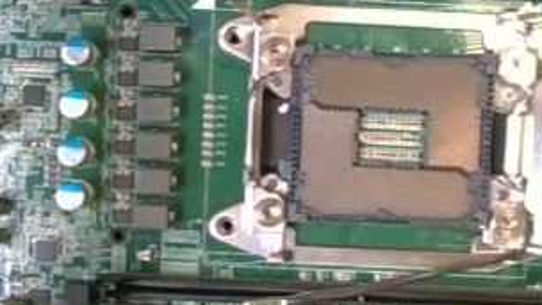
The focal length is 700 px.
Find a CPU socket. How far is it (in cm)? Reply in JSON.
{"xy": [394, 140], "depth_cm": 20.8}
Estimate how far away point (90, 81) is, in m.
0.209
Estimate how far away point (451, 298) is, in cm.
20.9
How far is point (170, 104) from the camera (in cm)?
20.3
